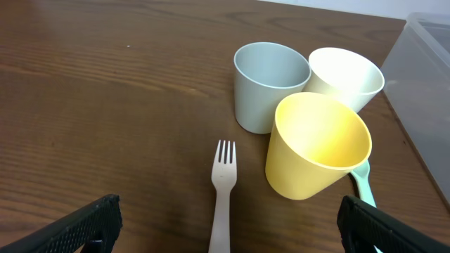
Q1. Quick one: lateral offset from the jaws to the container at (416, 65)? (in metres) A rough figure will do.
A1. 0.23 meters to the right

Q2. Distance of the fork at (223, 178) from the gripper fingertips? (in metres) A rough figure will do.
A2. 0.14 meters

Q3. Ignoring left-right and up-down, how far ahead of the fingers along the gripper's pointing direction is the container? (in metres) A rough figure will do.
A3. 0.21 meters

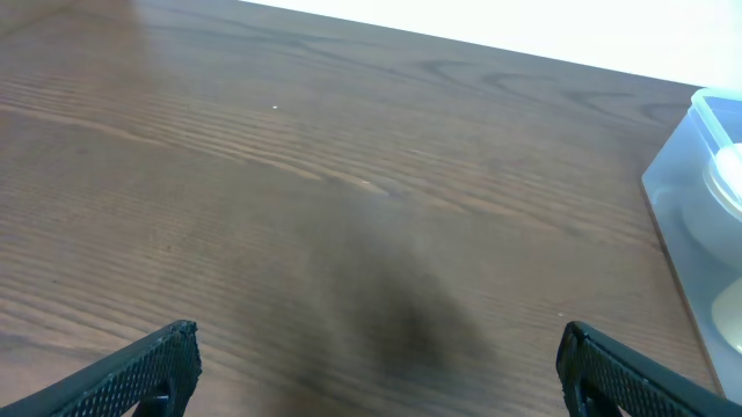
Q4. Quick one: lateral offset from the jaws to the container at (691, 178)? (in metres) A rough figure will do.
A4. 0.27 meters to the right

Q5. Ignoring left-right and up-down, how far ahead of the fingers along the gripper's pointing direction is the container at (691, 178)? (in metres) A rough figure will do.
A5. 0.22 meters

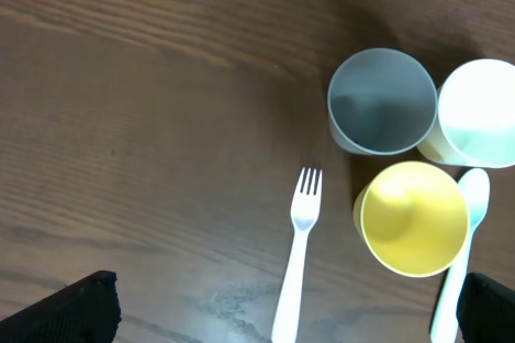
Q6. Quick one: lateral offset from the jaws to the fork? (in metres) A rough figure will do.
A6. 0.02 meters to the right

Q7. Ignoring left-right and up-down, how far ahead of the fingers along the gripper's pointing direction is the fork? (in metres) A rough figure will do.
A7. 0.21 meters

